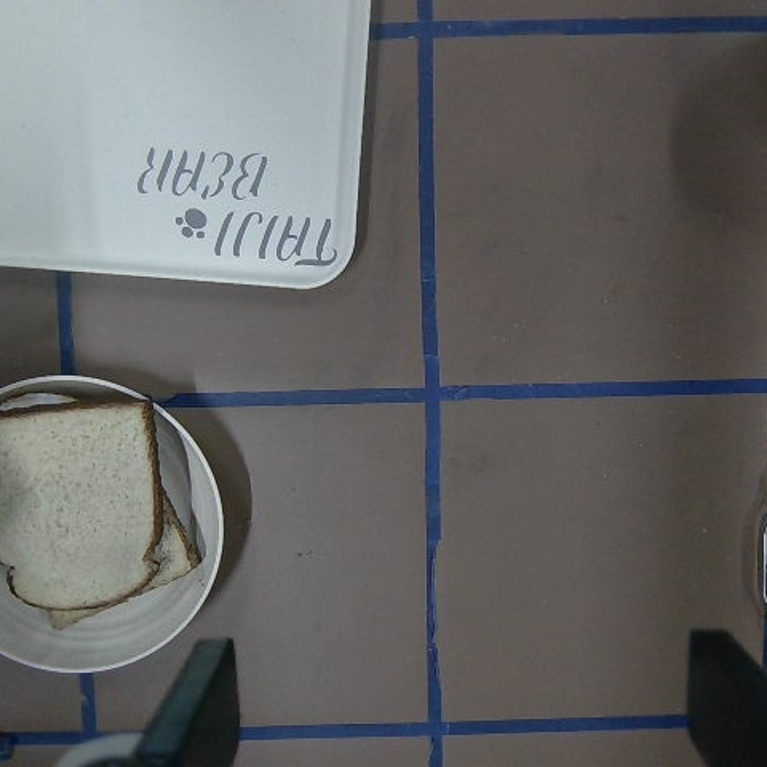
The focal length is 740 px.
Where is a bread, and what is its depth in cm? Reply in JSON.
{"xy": [71, 480], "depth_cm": 46.5}
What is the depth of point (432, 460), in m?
0.509
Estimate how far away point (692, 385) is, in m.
0.506
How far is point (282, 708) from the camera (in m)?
0.525
